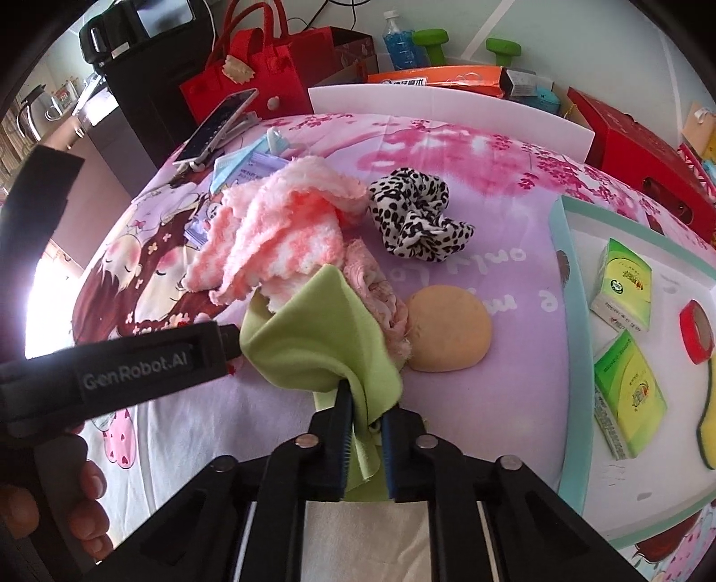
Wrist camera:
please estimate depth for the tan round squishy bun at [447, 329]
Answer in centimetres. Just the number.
13.5
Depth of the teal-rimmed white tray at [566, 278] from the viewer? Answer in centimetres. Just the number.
14.4
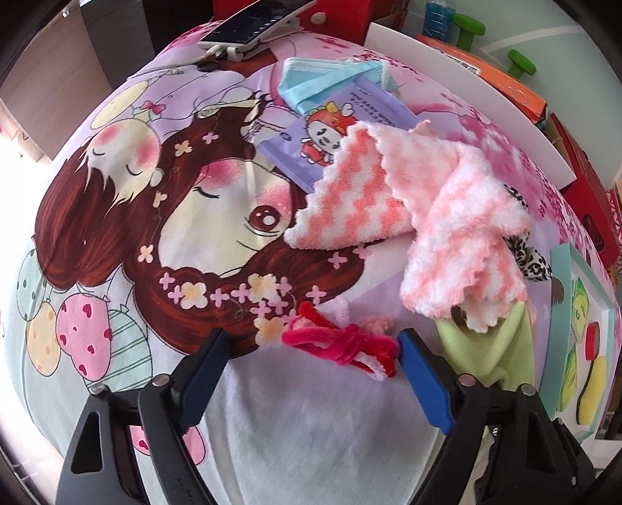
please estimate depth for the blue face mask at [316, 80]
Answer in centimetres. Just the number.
15.2
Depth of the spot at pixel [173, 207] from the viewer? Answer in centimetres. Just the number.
13.6
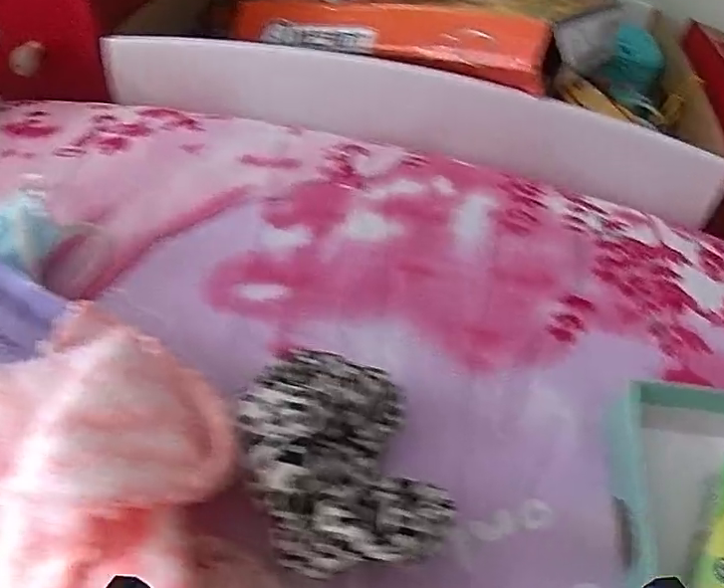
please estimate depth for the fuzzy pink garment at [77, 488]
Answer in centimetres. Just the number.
14.1
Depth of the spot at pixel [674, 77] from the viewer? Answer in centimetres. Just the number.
46.8
